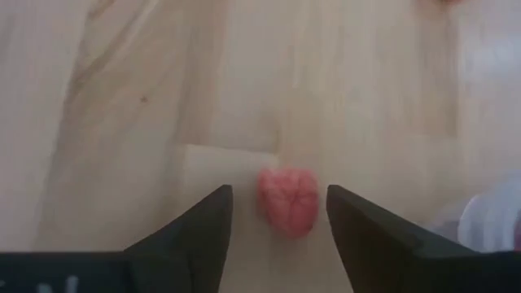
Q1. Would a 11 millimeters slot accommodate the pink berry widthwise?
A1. no

